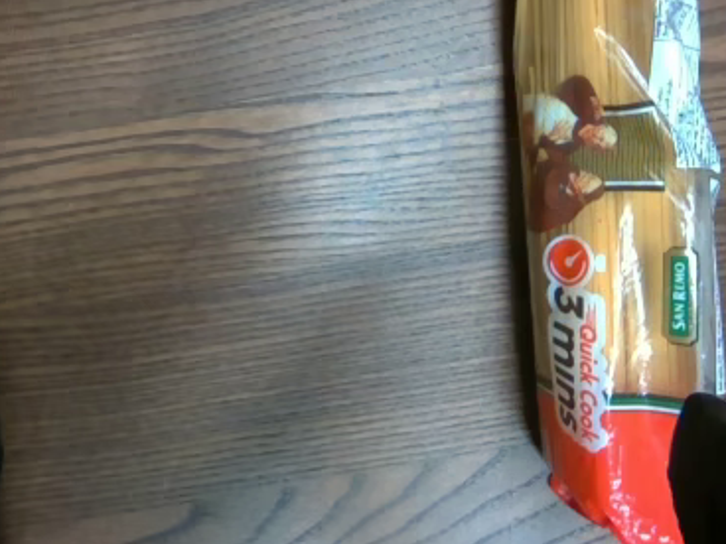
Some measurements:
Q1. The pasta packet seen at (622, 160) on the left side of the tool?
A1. Nope

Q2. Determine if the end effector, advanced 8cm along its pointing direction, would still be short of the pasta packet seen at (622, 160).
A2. Yep

